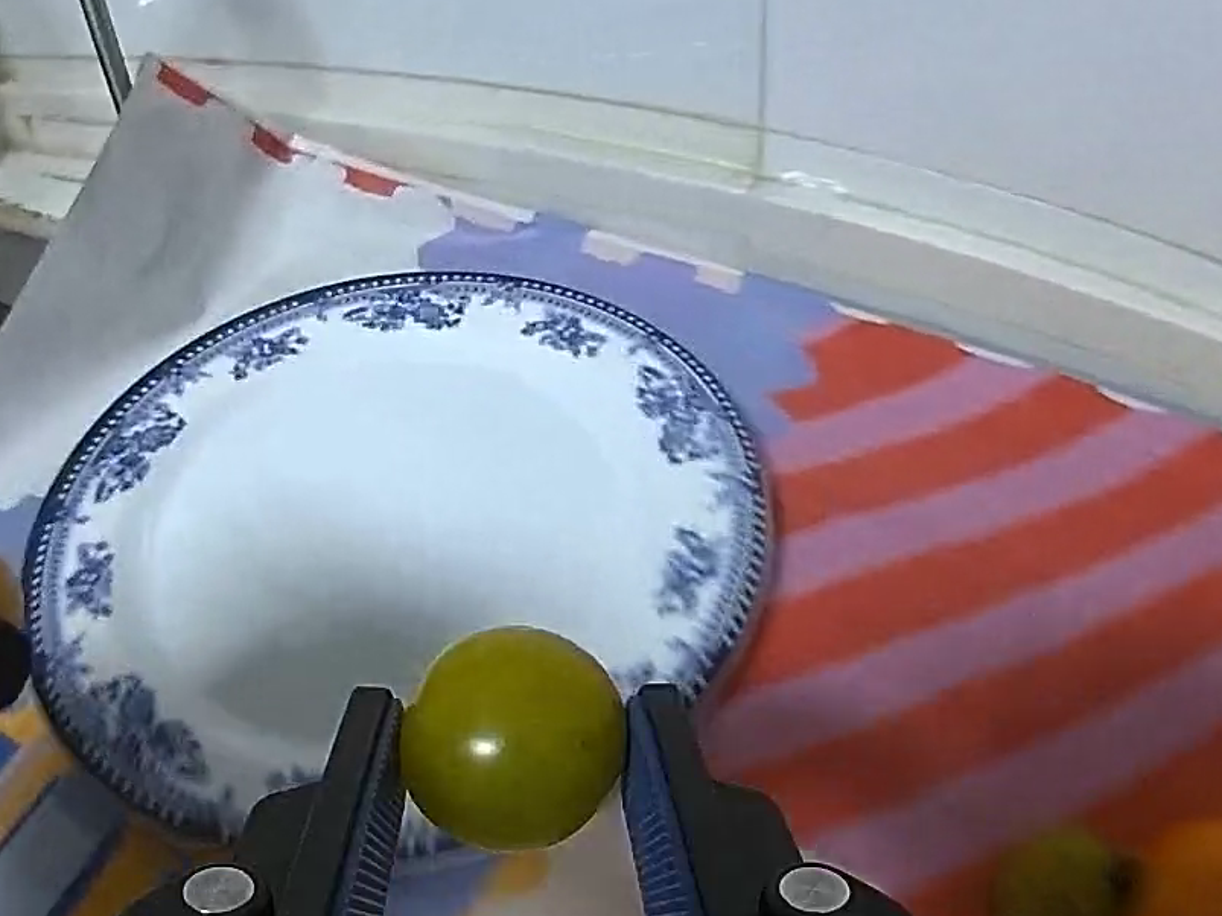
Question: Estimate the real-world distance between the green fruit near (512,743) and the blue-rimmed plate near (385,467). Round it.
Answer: roughly 19 centimetres

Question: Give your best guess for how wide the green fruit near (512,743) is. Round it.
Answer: roughly 3 centimetres

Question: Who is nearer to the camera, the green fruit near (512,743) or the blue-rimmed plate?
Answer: the green fruit

